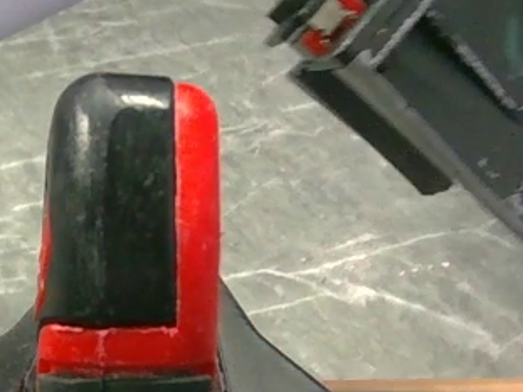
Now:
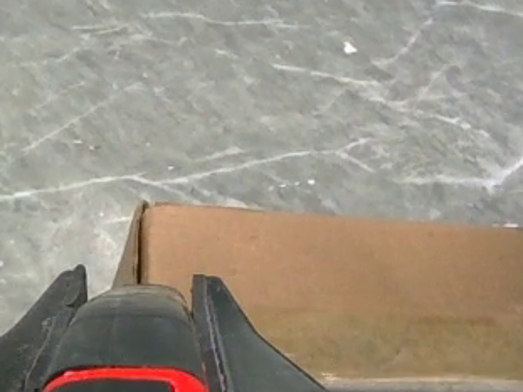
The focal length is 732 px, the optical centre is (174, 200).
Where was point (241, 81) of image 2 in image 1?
[376, 165]
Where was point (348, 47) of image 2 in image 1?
hidden
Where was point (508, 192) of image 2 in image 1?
out of view
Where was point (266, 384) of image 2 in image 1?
on the gripper
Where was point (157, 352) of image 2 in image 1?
on the gripper
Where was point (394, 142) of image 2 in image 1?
out of view
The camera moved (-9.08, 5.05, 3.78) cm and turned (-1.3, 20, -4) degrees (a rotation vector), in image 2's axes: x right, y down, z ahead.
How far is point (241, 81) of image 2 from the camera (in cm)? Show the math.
In image 1: (376, 165)
Lens distortion: small
Without the rotation = (376, 165) rotated by (1.3, -20, 4) degrees = (118, 155)
Disparity in x = 118 − 241 = -123 px
Pixels from centre = 118 − 174 = -56 px
Depth = (focal length × move right − pixels from centre × move ahead) / disparity = (732 × (-9.08) − (-56) × 3.78) / (-123) = (-6646.56 − (-211.68)) / (-123) = -6434.88 / (-123) = 52.3 cm
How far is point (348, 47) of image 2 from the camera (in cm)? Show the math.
In image 1: hidden, so can't triangulate
Estimated depth ≈ 56.7 cm
